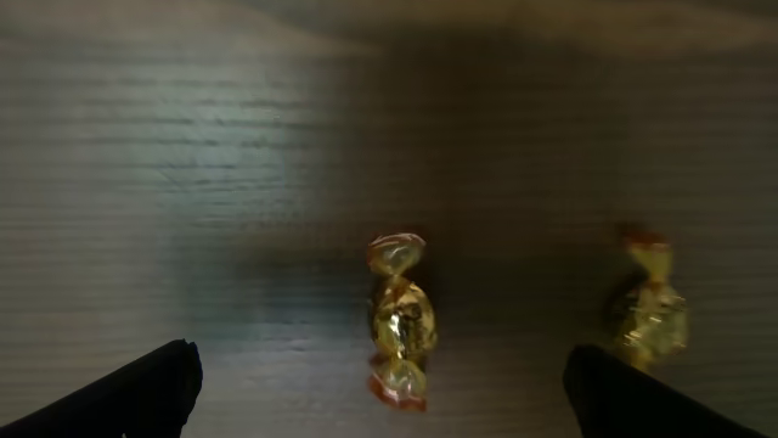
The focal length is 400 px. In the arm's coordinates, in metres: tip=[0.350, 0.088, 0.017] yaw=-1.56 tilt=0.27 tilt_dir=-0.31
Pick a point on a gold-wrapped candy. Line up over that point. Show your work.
Gold-wrapped candy: pixel (399, 323)
Going straight down, the gripper lands at: (383, 314)
Offset right in the picture ≈ 0.005 m
Offset up in the picture ≈ -0.002 m
Picture right, in the arm's axes = (cos(yaw), sin(yaw)) = (cos(-1.56), sin(-1.56)) = (0.011, -1.000)
Picture up, in the arm's axes = (-sin(yaw), cos(yaw)) = (1.000, 0.011)
Move = offset right · picture right + offset up · picture up = 0.005 · (0.011, -1.000) + (-0.002) · (1.000, 0.011) = (-0.002, -0.005) m
Target = tip + move = (0.350, 0.088) + (-0.002, -0.005) = (0.348, 0.083) m
Distance to move = √((-0.002)² + (-0.005)²) = 0.005 m
Already lined up (within 0.02 m)? 0.005 < 0.02, so yes
